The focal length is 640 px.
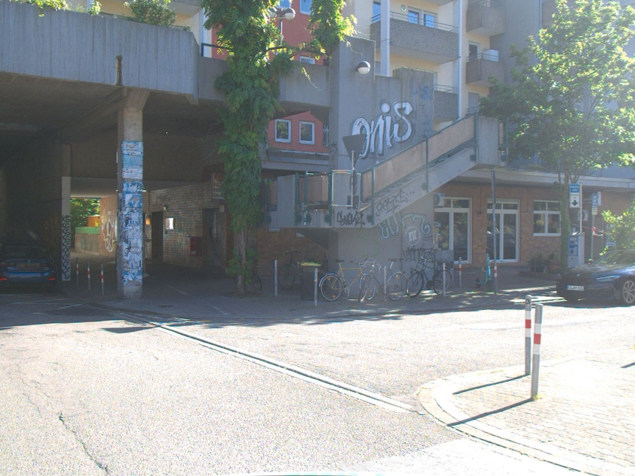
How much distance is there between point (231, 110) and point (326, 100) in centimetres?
278

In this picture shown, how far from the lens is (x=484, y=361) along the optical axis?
8.57 m

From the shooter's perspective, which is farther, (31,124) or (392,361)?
(31,124)

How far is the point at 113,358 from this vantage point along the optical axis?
886 cm

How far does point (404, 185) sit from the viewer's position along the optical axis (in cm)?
1688

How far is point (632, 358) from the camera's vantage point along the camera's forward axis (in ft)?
27.4

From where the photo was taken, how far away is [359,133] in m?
17.9

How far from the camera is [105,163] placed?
2297 cm

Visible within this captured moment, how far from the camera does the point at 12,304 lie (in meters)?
16.4

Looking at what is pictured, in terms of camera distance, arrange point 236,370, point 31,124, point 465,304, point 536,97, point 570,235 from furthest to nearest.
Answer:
point 570,235 > point 536,97 > point 31,124 > point 465,304 > point 236,370

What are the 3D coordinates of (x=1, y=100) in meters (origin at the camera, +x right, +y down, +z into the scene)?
(-8.15, -3.38, 16.32)

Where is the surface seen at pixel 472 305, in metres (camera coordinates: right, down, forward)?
(3.90, 1.62, 16.18)

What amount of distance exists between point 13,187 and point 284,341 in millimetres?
26095

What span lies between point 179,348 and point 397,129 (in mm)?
10982

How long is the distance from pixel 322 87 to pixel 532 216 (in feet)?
49.4

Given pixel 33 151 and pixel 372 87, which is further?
pixel 33 151

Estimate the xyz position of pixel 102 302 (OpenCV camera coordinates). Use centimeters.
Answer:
(-559, 160, 1655)

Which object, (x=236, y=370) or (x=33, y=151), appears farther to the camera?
(x=33, y=151)

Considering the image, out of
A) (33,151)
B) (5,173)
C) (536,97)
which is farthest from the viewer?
(5,173)

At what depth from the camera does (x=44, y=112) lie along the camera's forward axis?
60.2 ft

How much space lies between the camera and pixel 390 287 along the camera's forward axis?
54.6ft

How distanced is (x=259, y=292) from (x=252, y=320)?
421cm

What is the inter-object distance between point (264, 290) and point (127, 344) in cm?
806
